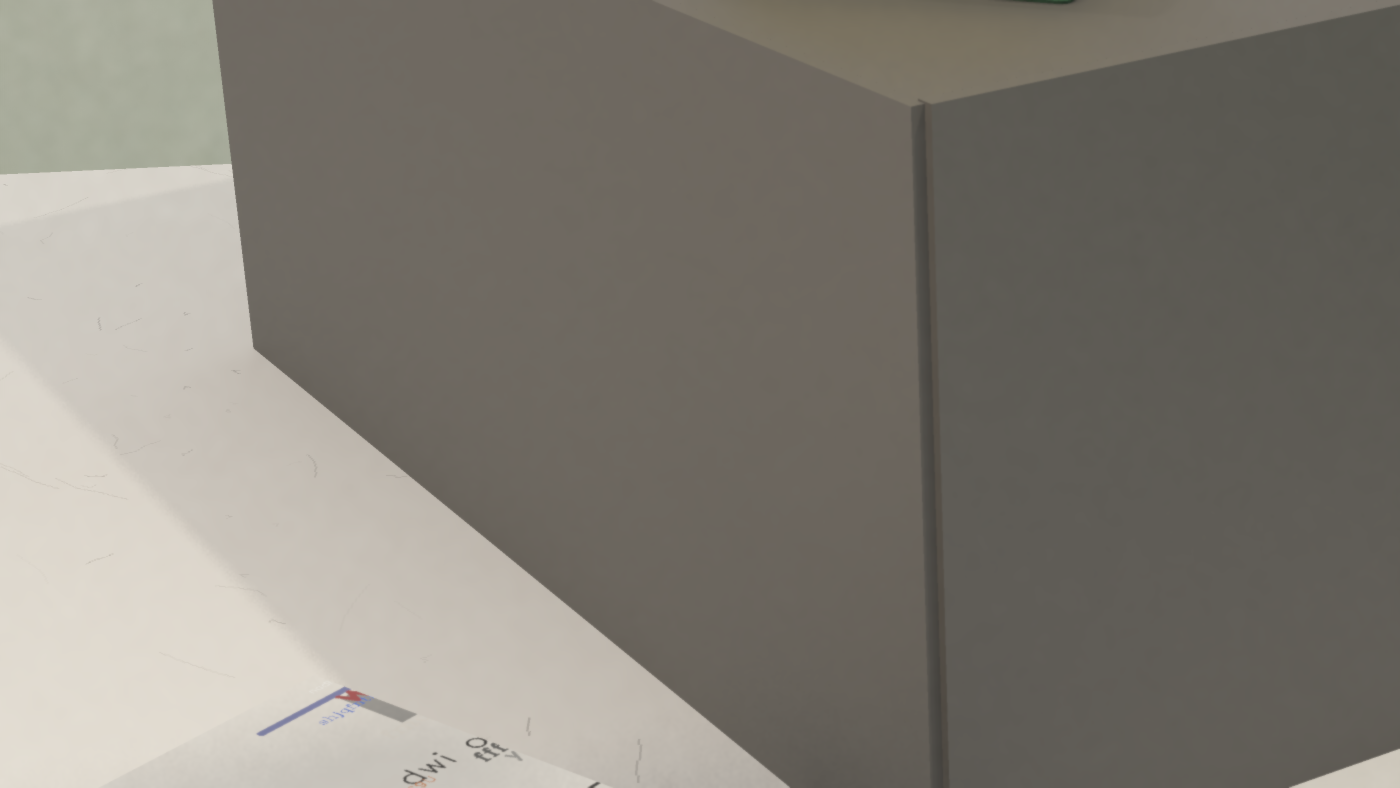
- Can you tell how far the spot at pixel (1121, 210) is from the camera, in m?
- 0.655 metres
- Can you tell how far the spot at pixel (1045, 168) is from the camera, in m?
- 0.641 metres
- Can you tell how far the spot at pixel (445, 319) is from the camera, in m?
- 0.893 metres
